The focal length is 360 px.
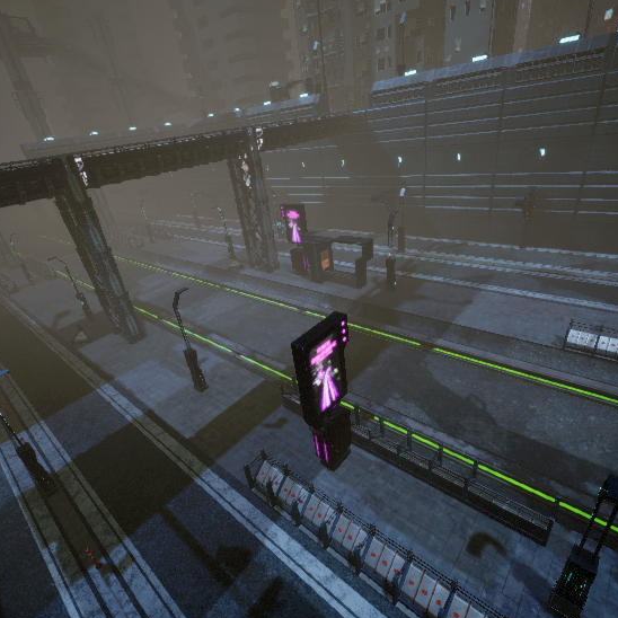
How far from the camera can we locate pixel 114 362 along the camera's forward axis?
2283 cm

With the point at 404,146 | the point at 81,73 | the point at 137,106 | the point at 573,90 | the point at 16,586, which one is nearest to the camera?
the point at 16,586

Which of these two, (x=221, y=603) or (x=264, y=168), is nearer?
(x=221, y=603)

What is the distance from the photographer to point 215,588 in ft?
35.0

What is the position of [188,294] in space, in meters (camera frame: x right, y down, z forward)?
(-11.48, -1.33, 34.08)

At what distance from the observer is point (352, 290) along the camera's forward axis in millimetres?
27939

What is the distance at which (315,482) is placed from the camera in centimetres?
1351

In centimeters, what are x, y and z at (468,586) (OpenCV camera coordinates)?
(444, 776, 1006)

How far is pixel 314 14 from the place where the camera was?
151ft

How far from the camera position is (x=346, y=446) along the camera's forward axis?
555 inches

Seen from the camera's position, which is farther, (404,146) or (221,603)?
(404,146)

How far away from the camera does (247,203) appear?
107ft

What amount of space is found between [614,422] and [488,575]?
32.8 feet

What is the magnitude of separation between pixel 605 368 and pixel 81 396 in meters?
27.3

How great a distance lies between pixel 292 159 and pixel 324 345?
3697 centimetres

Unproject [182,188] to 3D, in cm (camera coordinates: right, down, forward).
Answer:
(-2149, -2024, 6070)

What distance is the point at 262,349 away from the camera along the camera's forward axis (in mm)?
24151

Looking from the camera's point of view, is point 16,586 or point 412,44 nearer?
point 16,586

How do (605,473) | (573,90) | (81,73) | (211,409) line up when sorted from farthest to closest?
1. (81,73)
2. (573,90)
3. (211,409)
4. (605,473)

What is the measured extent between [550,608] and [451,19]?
50.0 m

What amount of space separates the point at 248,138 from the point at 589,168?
2506 centimetres

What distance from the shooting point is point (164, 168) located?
2363 cm

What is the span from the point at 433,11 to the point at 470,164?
25.5 metres
